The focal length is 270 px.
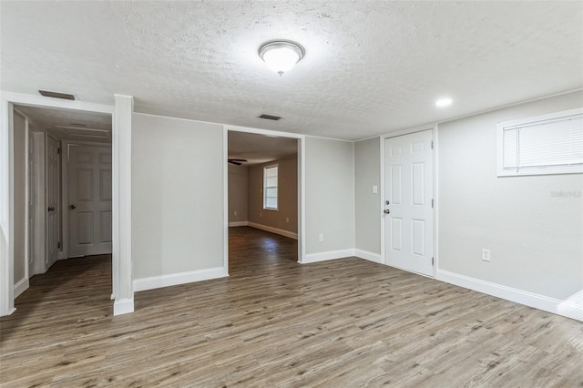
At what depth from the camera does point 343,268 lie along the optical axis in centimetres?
454

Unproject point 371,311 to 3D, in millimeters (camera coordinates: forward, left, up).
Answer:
(2875, -839, -1242)

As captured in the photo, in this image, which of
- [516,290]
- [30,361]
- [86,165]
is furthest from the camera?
[86,165]

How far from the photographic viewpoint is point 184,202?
380cm

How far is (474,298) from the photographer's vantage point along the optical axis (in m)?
3.25

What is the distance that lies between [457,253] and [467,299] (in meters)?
0.68

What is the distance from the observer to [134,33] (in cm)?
174

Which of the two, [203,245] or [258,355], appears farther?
[203,245]

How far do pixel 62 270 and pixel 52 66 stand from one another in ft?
11.7

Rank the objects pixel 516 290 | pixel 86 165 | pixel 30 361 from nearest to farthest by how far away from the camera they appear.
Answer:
pixel 30 361 < pixel 516 290 < pixel 86 165

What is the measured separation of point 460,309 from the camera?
2941 mm

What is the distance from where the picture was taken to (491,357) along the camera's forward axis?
209 cm

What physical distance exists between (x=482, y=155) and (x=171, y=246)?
4210 millimetres

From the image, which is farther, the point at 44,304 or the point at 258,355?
the point at 44,304

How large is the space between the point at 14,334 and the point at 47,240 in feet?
8.45

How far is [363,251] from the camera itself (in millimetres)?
5195

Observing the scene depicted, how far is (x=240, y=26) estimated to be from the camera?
166cm

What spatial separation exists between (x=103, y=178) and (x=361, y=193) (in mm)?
5150

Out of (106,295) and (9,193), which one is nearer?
(9,193)

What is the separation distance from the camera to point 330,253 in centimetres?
512

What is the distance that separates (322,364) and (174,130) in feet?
10.7

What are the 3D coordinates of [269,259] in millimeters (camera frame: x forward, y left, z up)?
(5180, 423, -1236)

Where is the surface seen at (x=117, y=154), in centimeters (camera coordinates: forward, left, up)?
(279, 178, 41)
